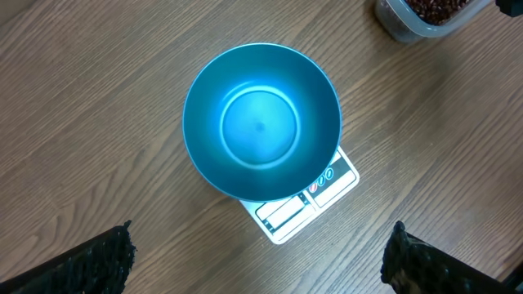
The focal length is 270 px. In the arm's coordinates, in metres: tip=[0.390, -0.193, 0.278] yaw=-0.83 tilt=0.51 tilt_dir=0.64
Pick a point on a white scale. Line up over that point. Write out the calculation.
White scale: pixel (282, 216)
Where the gripper would land: (250, 186)
Offset right in the picture ≈ 0.044 m
Offset up in the picture ≈ -0.047 m
Picture right, in the arm's axes = (cos(yaw), sin(yaw)) = (cos(-0.83), sin(-0.83)) = (0.675, -0.738)
Picture up, in the arm's axes = (-sin(yaw), cos(yaw)) = (0.738, 0.675)
Move = offset right * picture right + offset up * picture up = 0.044 * (0.675, -0.738) + (-0.047) * (0.738, 0.675) = (-0.005, -0.064) m
Goal = tip + move = (0.390, -0.193) + (-0.005, -0.064) = (0.385, -0.257) m
Length of the move = sqrt((-0.005)^2 + (-0.064)^2) = 0.064 m
Lined up before moving (within 0.02 m)? 0.064 >= 0.02, so no
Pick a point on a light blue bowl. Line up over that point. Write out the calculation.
Light blue bowl: pixel (262, 113)
Where the gripper would land: (250, 186)
Offset right in the picture ≈ 0.014 m
Offset up in the picture ≈ 0.090 m
Picture right, in the arm's axes = (cos(yaw), sin(yaw)) = (cos(-0.83), sin(-0.83)) = (0.675, -0.738)
Picture up, in the arm's axes = (-sin(yaw), cos(yaw)) = (0.738, 0.675)
Move = offset right * picture right + offset up * picture up = 0.014 * (0.675, -0.738) + 0.090 * (0.738, 0.675) = (0.076, 0.050) m
Goal = tip + move = (0.390, -0.193) + (0.076, 0.050) = (0.466, -0.143) m
Length of the move = sqrt(0.076^2 + 0.050^2) = 0.091 m
Lined up before moving (within 0.02 m)? 0.091 >= 0.02, so no
